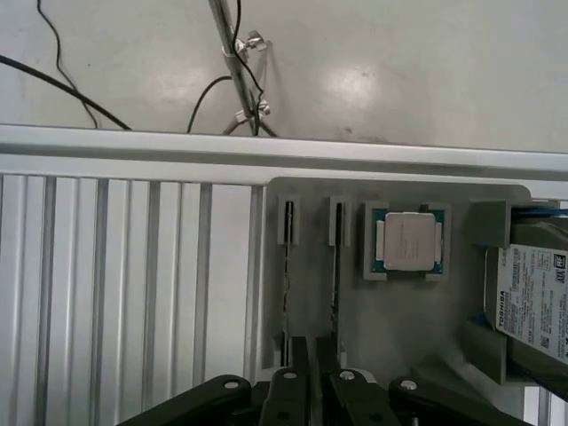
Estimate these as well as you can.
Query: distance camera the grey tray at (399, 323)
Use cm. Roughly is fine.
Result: 27 cm.
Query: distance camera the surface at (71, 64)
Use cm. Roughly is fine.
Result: 110 cm.
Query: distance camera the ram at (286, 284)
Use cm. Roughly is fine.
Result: 27 cm.
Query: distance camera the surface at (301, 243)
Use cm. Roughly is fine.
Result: 27 cm.
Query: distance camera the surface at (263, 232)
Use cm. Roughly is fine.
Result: 27 cm.
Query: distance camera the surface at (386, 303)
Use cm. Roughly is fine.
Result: 27 cm.
